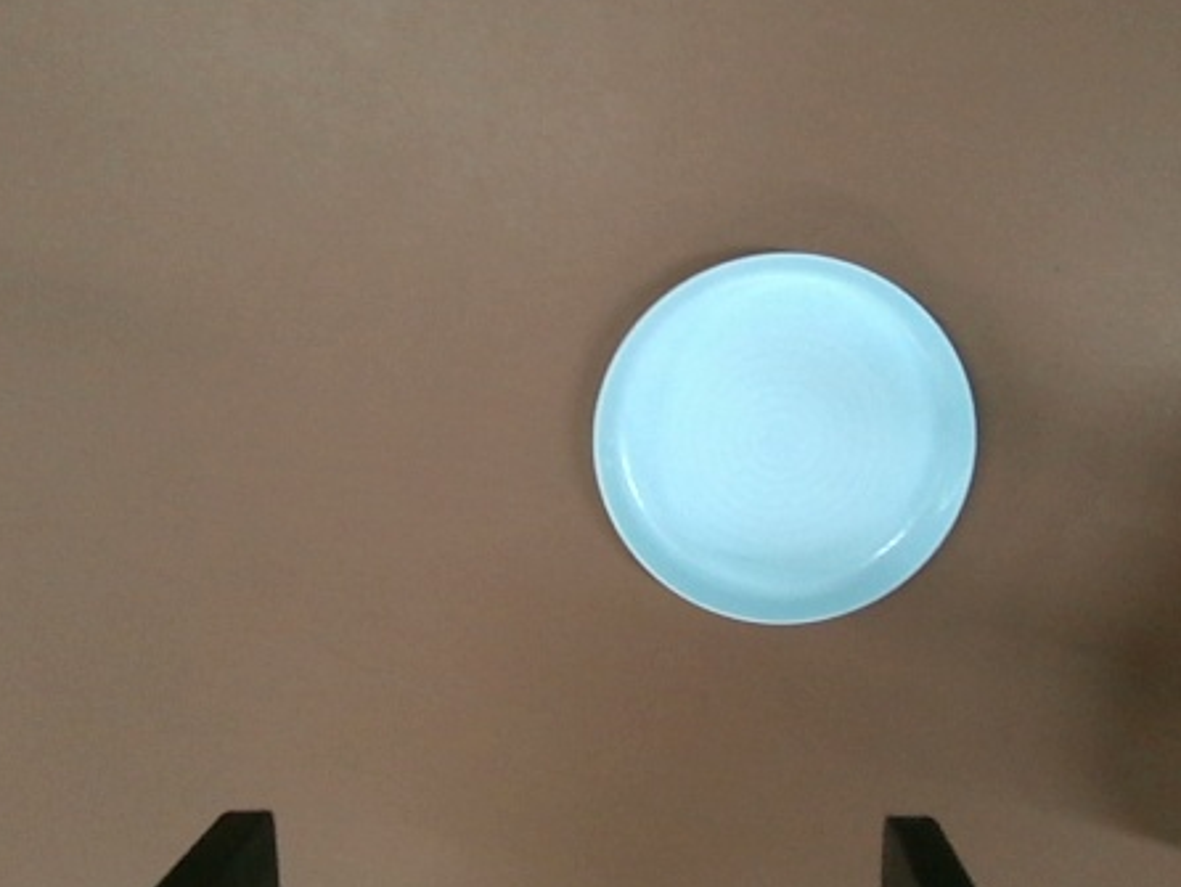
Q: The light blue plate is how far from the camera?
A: 51 centimetres.
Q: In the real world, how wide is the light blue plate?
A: 19 centimetres.
